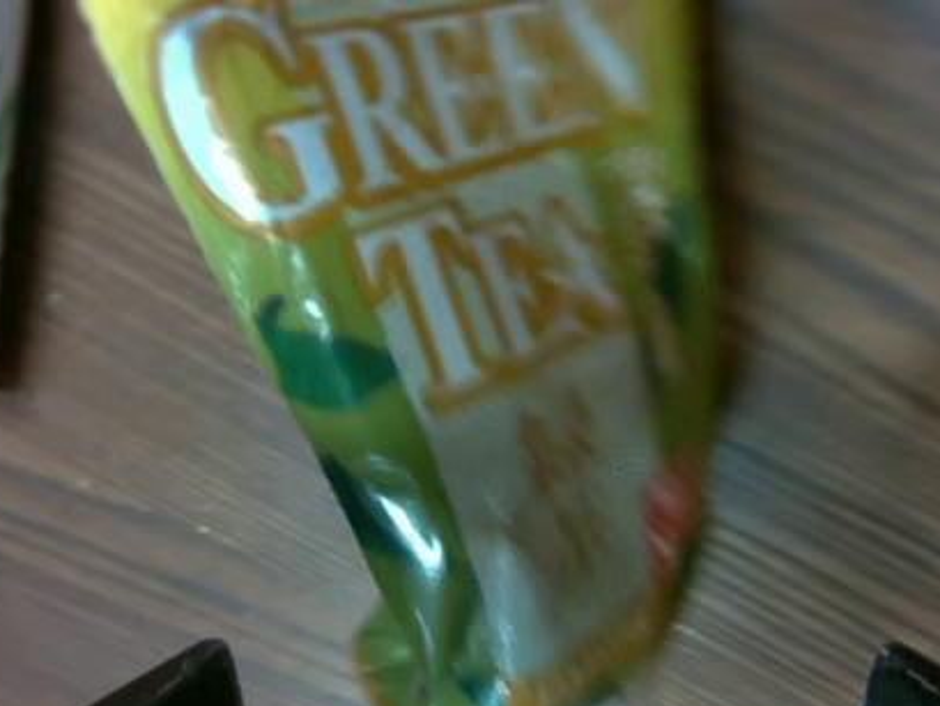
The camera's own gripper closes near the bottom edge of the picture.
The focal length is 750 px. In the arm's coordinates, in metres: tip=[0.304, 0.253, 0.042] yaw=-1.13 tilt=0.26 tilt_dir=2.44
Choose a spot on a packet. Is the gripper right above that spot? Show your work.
Packet: at (428, 152)
Where the gripper would land: (610, 471)
Offset right in the picture ≈ -0.016 m
Offset up in the picture ≈ 0.062 m
Picture right, in the arm's axes = (cos(yaw), sin(yaw)) = (cos(-1.13), sin(-1.13)) = (0.427, -0.904)
Picture up, in the arm's axes = (-sin(yaw), cos(yaw)) = (0.904, 0.427)
Move = offset right × picture right + offset up × picture up = -0.016 × (0.427, -0.904) + 0.062 × (0.904, 0.427) = (0.049, 0.041) m
New position = tip + move = (0.304, 0.253) + (0.049, 0.041) = (0.353, 0.294) m
Distance to move = √(0.049² + 0.041²) = 0.064 m
Lined up (within 0.02 m)? 0.064 ≥ 0.02, so no
